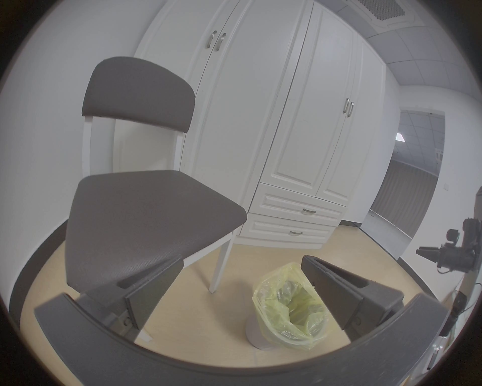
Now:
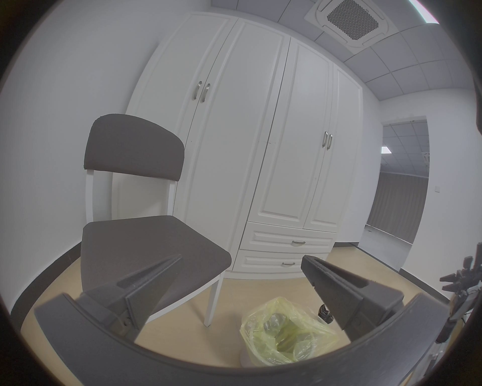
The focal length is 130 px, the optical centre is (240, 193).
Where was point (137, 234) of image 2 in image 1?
[139, 184]
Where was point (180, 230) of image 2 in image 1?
[188, 183]
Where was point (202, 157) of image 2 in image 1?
[214, 109]
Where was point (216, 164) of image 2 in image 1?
[229, 117]
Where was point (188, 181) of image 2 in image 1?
[197, 133]
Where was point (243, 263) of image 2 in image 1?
[251, 228]
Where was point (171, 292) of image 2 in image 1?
[177, 246]
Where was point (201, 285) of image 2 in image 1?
[213, 240]
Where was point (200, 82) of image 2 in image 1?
[215, 32]
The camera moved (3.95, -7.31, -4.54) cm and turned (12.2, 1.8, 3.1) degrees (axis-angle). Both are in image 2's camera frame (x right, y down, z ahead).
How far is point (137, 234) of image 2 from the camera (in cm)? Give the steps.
Same point in image 1: (139, 184)
Lens distortion: too large to triangulate
Depth by eye ≈ 32.0 cm
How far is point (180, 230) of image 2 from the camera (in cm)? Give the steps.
Same point in image 1: (188, 183)
Lens distortion: too large to triangulate
Depth by eye ≈ 44.1 cm
